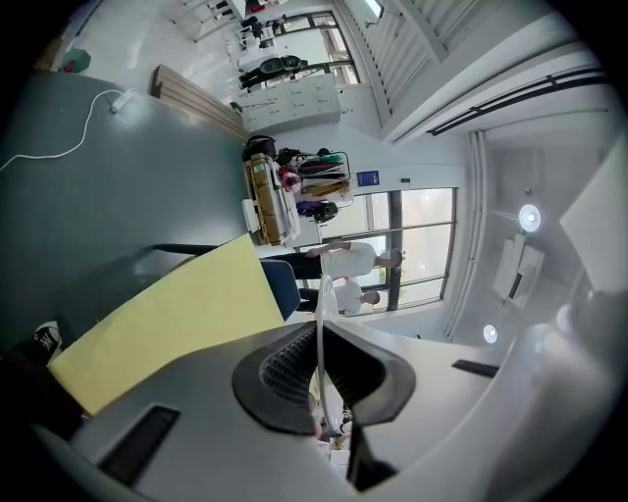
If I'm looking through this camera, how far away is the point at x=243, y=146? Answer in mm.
The camera is 1832 millimetres from the point at x=243, y=146.
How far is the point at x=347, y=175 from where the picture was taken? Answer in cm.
255.8 centimetres or so.
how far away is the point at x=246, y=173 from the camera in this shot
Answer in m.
Estimated at 1.798 metres.
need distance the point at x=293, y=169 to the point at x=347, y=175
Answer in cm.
Looks like 100.9 centimetres.
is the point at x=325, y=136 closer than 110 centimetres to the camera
Nope.
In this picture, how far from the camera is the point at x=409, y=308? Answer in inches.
Roughly 162.9 inches.
